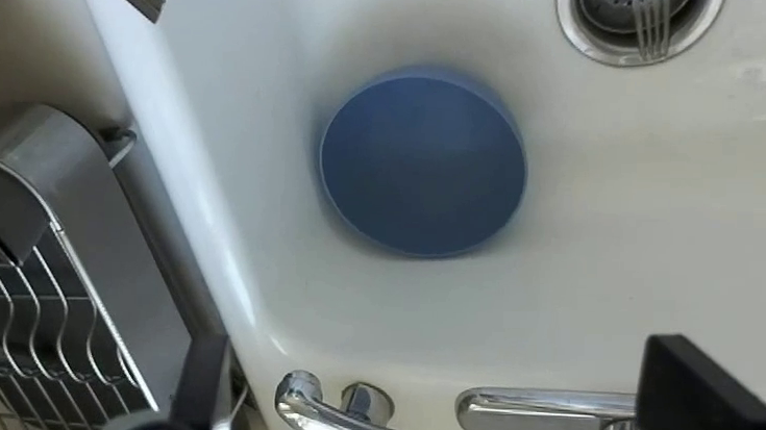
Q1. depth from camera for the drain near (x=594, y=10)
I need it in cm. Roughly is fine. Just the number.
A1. 58

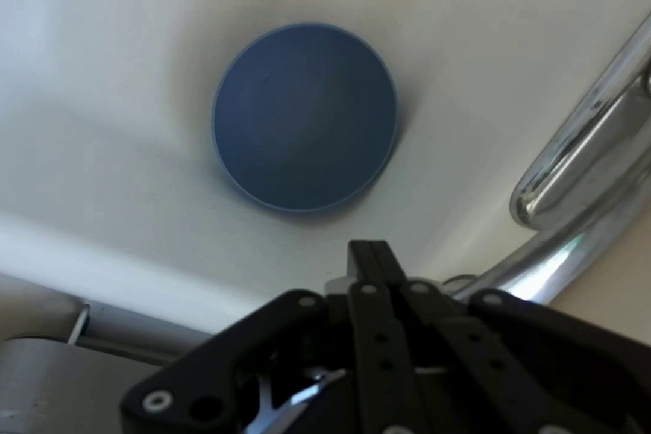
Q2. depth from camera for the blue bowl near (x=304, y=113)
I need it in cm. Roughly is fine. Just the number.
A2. 45

